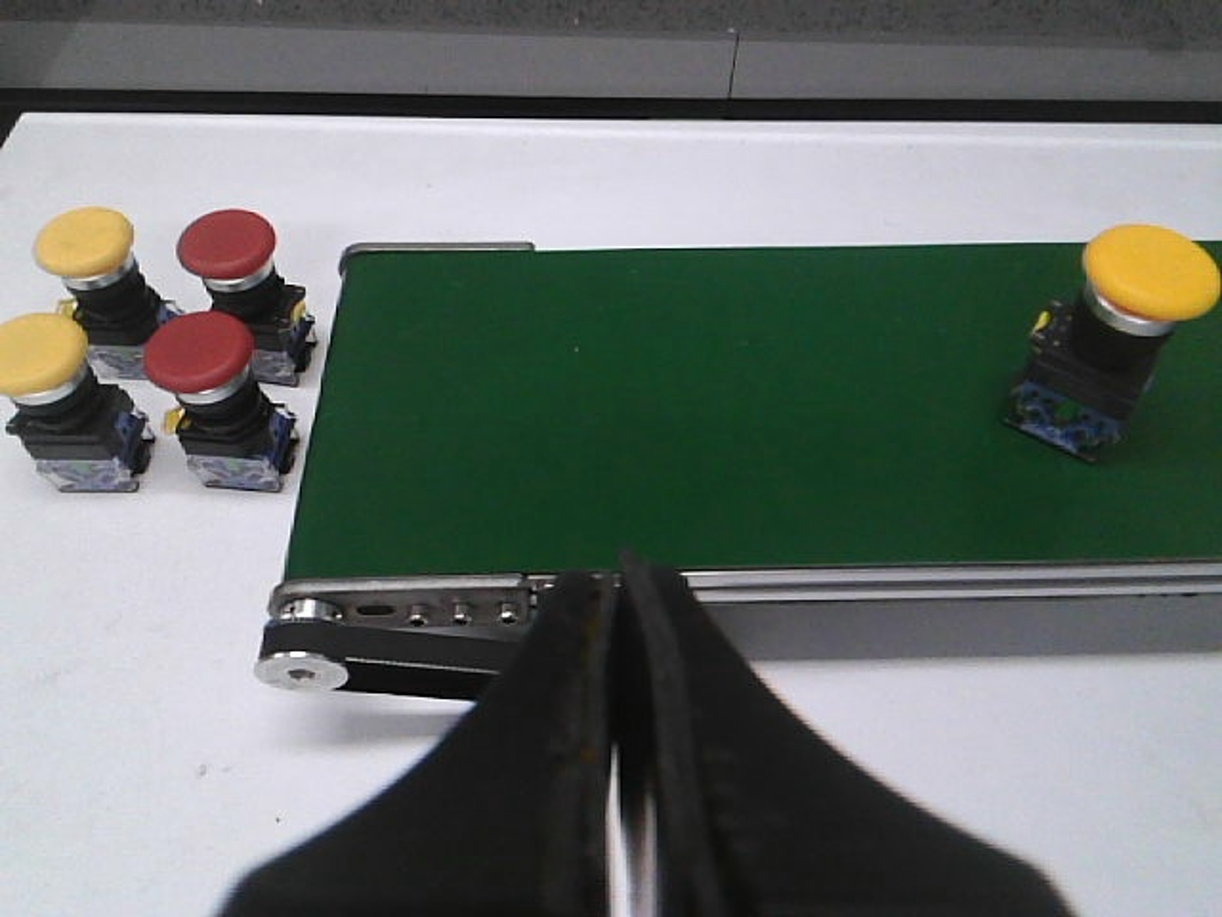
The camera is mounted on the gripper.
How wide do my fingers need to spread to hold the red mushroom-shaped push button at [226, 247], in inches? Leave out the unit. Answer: 1.4
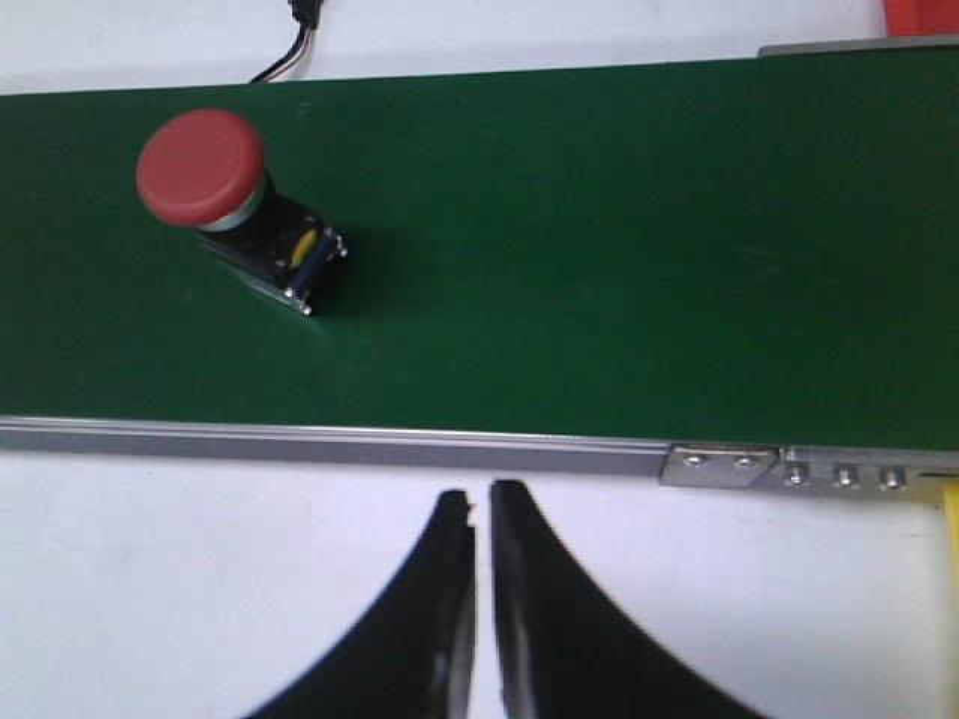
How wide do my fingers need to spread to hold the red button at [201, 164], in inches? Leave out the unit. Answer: 1.4
